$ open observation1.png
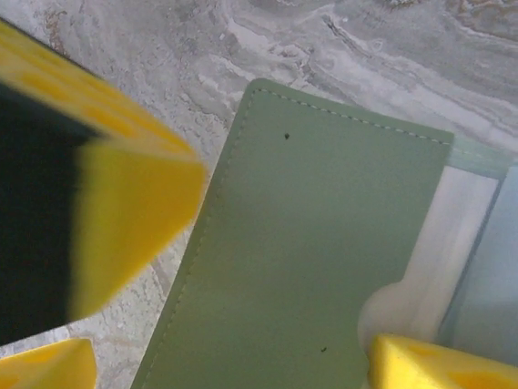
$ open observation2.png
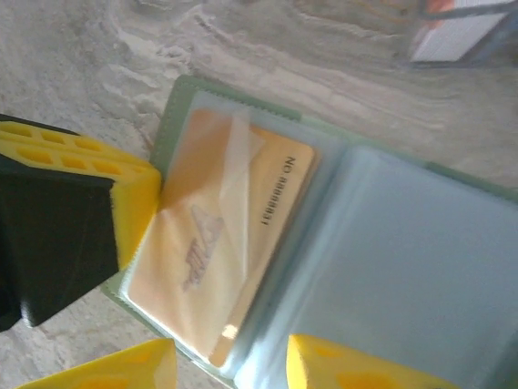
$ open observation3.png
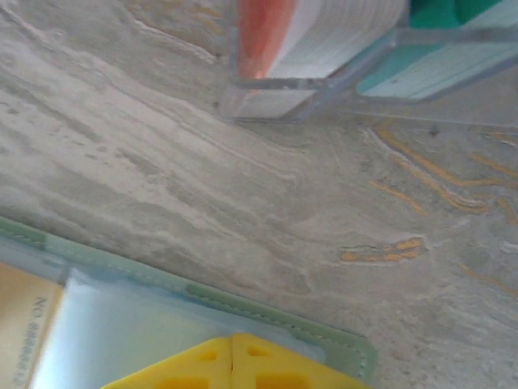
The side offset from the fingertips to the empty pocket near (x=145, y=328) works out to 24 mm to the left.
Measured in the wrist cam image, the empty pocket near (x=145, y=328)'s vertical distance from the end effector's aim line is 2 mm up.
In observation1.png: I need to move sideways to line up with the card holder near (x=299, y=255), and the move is 20 mm to the right.
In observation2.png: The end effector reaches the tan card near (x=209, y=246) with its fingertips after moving 8 mm to the left, 5 mm up and 48 mm forward.
